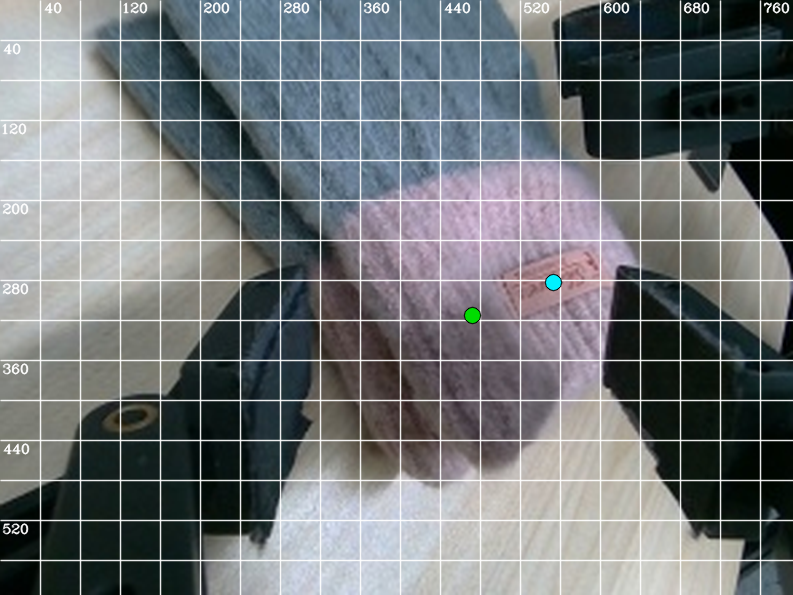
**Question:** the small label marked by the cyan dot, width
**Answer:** ~11 millimetres

